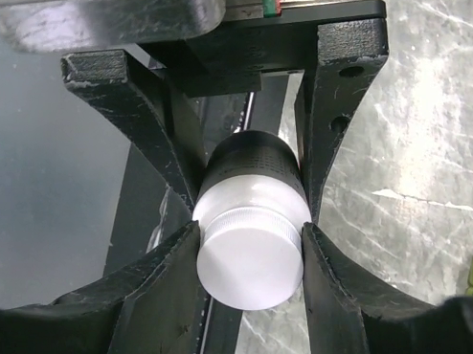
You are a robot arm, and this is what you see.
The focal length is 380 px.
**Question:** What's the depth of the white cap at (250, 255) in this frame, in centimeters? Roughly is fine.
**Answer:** ~13cm

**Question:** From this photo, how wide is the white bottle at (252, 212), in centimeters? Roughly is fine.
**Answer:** ~4cm

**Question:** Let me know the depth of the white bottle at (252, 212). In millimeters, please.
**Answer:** ~134mm

